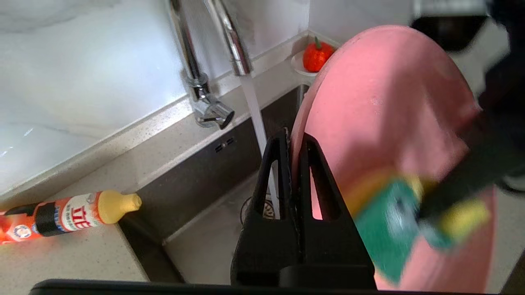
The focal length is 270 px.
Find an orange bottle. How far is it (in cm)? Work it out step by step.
Location: (69, 213)
Opposite edges: (66, 197), (72, 231)
Span in the image = √((72 − 66)² + (231 − 197)²) = 35 px
True span ≈ 5.1 cm
Depth = focal length × true span / span in the image = 270 × 5.1 / 35 = 39.3 cm
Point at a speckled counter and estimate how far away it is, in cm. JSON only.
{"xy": [62, 262], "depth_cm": 38.5}
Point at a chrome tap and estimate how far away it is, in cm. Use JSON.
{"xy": [230, 36], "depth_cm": 26.4}
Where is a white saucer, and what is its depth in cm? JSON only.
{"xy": [302, 69], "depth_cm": 59.2}
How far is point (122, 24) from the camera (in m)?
0.378
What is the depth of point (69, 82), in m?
0.379
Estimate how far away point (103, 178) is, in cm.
45.7
